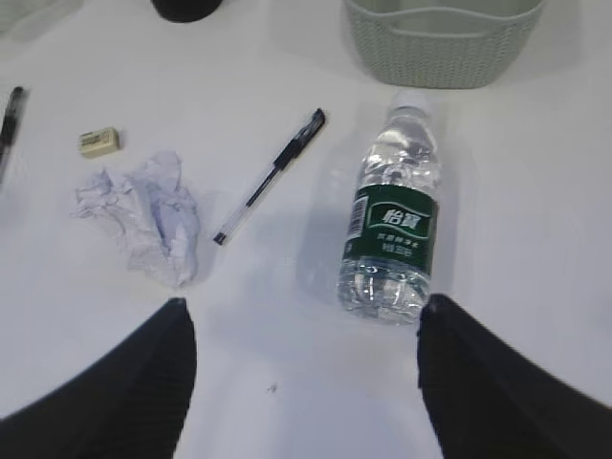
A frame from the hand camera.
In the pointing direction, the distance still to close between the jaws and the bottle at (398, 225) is 6.8 in.
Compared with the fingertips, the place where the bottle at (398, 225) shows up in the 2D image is higher.
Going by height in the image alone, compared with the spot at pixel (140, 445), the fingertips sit higher.
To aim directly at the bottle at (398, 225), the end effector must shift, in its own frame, down.
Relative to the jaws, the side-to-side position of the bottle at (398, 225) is 2.6 in right.
